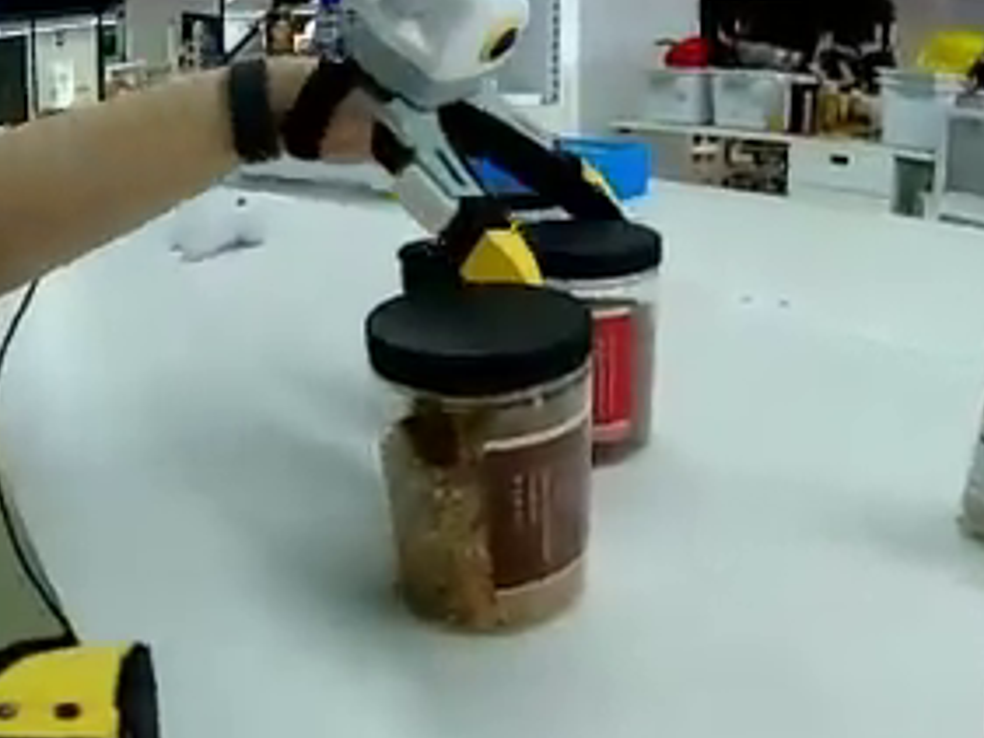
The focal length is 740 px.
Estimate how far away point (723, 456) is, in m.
0.410
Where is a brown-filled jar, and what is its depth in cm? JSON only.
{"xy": [488, 445], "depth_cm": 24.7}
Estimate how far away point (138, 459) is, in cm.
38.5
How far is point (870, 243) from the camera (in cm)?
92.3
